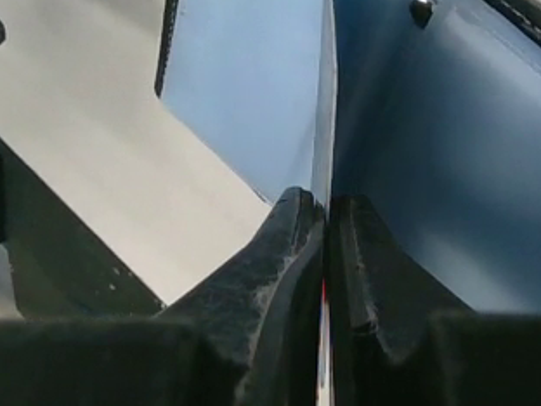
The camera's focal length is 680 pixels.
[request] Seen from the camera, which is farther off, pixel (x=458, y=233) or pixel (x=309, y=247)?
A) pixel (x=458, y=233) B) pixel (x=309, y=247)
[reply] A
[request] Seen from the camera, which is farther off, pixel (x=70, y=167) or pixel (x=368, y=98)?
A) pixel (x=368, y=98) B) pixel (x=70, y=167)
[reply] B
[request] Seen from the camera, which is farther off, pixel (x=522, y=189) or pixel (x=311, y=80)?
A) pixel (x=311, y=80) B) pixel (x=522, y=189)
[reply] A
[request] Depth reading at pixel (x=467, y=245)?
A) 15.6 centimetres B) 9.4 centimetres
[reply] A
